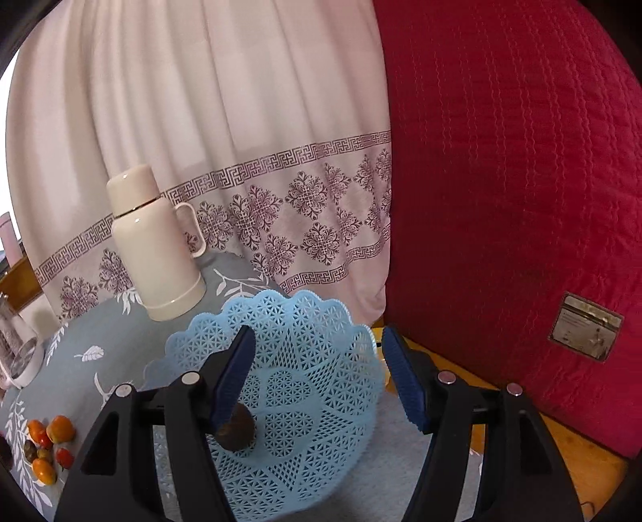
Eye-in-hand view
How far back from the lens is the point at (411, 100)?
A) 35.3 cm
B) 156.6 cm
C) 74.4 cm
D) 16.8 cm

C

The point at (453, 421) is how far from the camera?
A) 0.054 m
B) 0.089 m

A

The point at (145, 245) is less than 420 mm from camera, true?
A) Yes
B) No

A

